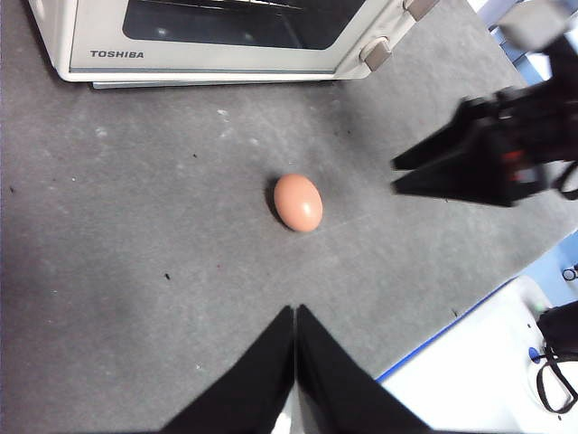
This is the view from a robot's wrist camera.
Q: I'm trying to figure out how much farther back the egg at <298, 202> is than point <137, 372>. Any idea? A rough figure will do.
A: The range offset of the egg at <298, 202> beyond point <137, 372> is 10 centimetres.
Q: Point <539, 378> is it farther from camera than the oven at <227, 61>? (yes/no)
A: yes
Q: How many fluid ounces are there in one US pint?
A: 16 fluid ounces
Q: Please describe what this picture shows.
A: The picture shows a brown egg resting on a dark grey surface in front of a white Toshiba appliance, with black gripper fingers at the right and bottom edges.
Q: What is the depth value of point <7, 55>? A rough figure will do.
A: The photo places point <7, 55> at a depth of 33 centimetres.
Q: Which lies at a shorter distance from the camera: point <406, 239> or point <177, 145>?
A: Point <406, 239> and point <177, 145> differ in depth, and the closer of them is point <177, 145>.
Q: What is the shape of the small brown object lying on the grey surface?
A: It is a rounded oval.
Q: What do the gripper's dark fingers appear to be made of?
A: Black plastic or rubber
